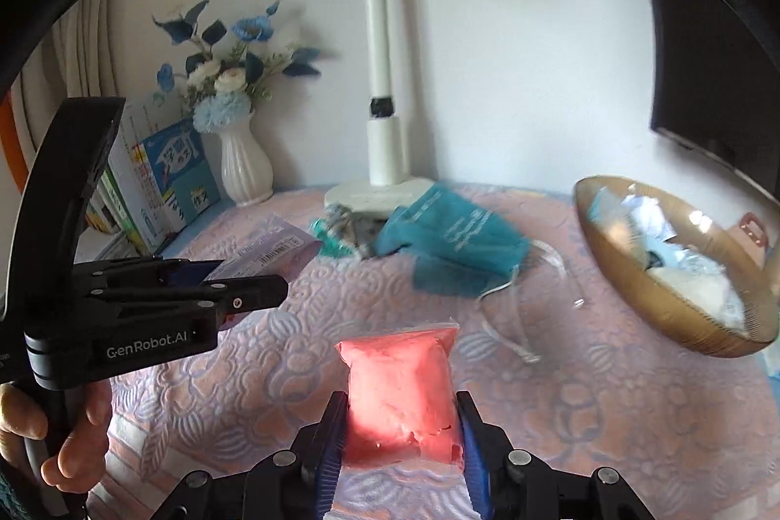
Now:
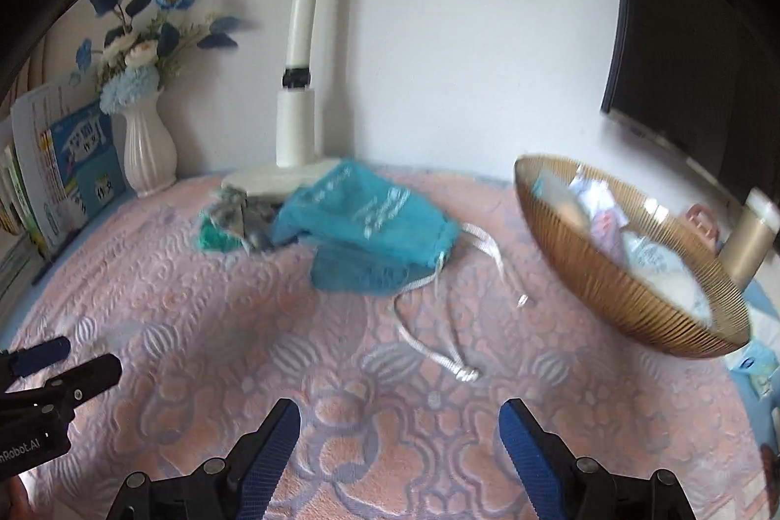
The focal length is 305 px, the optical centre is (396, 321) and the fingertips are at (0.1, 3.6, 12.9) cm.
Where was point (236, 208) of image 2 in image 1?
[347, 223]
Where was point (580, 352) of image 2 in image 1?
[625, 347]
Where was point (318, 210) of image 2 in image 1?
[416, 227]
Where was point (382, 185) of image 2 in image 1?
[467, 207]
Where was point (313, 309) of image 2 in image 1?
[416, 305]
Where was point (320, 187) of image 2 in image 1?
[417, 208]
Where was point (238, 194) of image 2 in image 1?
[348, 211]
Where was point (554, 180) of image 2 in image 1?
[611, 198]
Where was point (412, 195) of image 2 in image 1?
[492, 215]
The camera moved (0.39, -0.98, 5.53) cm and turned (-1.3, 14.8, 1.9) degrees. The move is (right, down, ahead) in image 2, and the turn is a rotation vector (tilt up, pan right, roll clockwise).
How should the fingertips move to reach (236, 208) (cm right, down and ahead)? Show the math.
Match in image 1: (347, 223)
Lens distortion: too large to triangulate
Estimated depth: about 20.1 cm
Right of the camera: about -12.5 cm
Down from the camera: about -8.8 cm
From the fingertips = (right, down, depth) - fingertips = (-12.5, -8.8, 20.1) - (0.1, 3.6, 12.9) = (-12.6, -12.4, 7.2) cm
If I closed now, would that point be between the fingertips? no
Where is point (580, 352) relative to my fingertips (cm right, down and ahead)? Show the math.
Match in image 1: (625, 347)
Lens distortion: too large to triangulate
Estimated depth: about 17.6 cm
Right of the camera: about 12.3 cm
Down from the camera: about 2.1 cm
From the fingertips = (right, down, depth) - fingertips = (12.3, 2.1, 17.6) - (0.1, 3.6, 12.9) = (12.2, -1.5, 4.7) cm
If I closed now, would that point be between the fingertips? no
